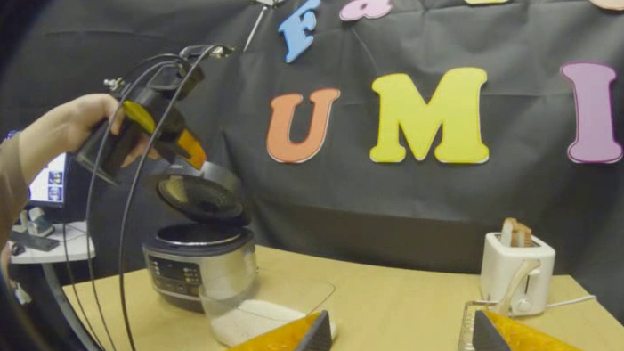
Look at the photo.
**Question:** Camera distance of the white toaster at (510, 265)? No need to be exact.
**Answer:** 17 in

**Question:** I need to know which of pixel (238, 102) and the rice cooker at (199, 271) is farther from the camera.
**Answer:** pixel (238, 102)

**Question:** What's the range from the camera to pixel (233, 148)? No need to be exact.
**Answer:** 47 in

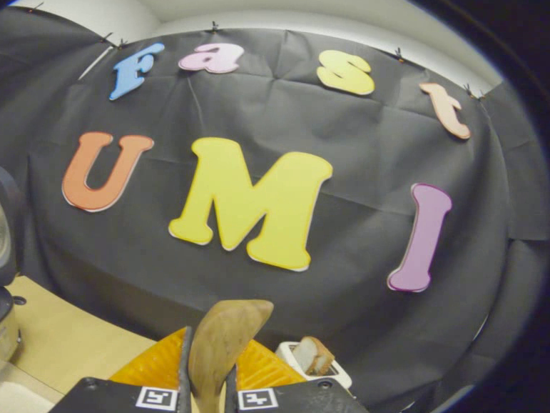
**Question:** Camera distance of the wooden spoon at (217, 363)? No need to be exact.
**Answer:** 3 in

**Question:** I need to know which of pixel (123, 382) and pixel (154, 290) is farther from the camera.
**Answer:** pixel (154, 290)

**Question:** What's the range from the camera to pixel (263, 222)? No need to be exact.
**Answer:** 22 in

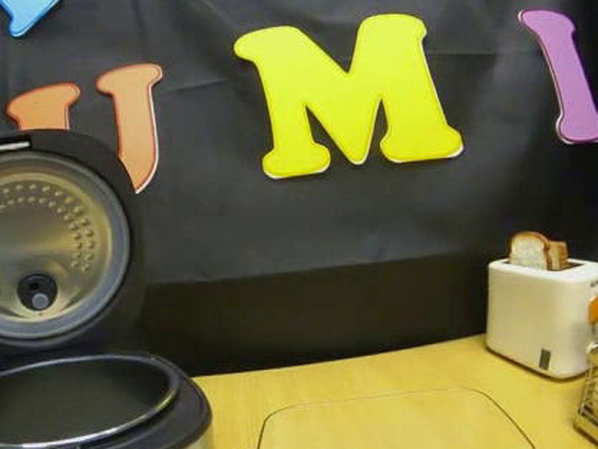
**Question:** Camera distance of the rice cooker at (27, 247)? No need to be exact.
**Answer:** 15 in

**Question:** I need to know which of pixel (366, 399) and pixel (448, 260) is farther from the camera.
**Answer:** pixel (448, 260)

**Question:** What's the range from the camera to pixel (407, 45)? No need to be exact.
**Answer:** 28 in

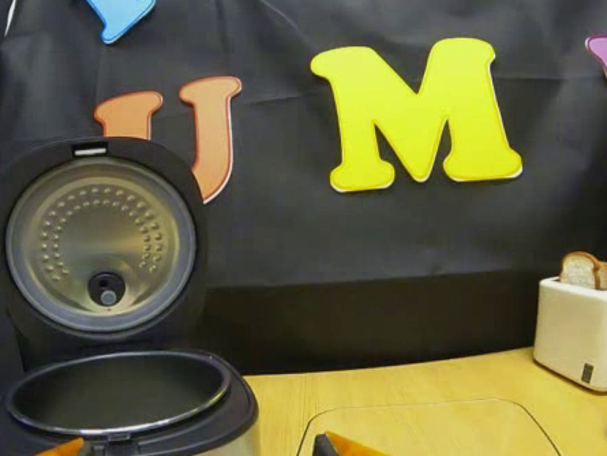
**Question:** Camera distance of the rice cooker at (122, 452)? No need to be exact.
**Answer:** 9 in

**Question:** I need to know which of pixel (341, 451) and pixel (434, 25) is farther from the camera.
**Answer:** pixel (434, 25)

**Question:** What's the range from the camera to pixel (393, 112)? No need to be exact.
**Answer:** 28 in

